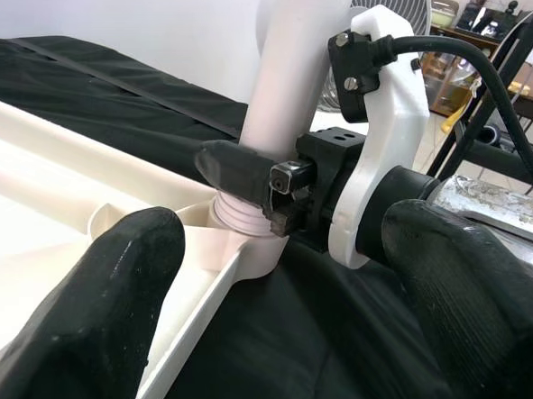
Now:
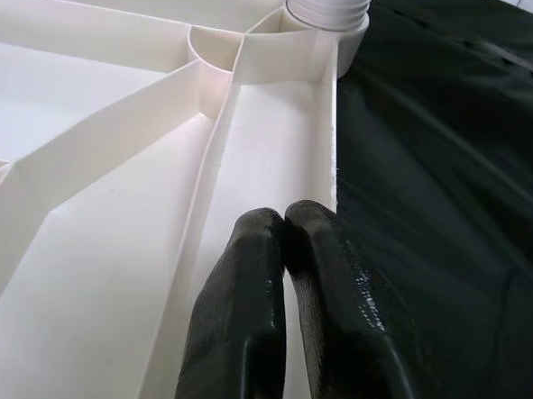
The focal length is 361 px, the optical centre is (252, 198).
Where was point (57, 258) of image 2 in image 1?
out of view
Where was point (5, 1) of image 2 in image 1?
out of view
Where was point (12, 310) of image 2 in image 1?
out of view
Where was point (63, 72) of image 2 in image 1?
out of view
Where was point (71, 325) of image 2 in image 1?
out of view
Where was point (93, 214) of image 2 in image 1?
out of view
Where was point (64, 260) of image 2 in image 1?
out of view
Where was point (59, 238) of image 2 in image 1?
out of view
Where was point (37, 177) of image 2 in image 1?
out of view
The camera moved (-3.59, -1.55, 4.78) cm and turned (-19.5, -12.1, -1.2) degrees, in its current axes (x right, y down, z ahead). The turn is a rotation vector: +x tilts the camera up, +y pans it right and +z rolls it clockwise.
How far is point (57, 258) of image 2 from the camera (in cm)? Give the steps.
Match in image 1: out of view, so can't triangulate
Depth ≈ 13.8 cm
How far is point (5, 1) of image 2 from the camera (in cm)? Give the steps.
Match in image 1: out of view, so can't triangulate
Depth ≈ 19.6 cm
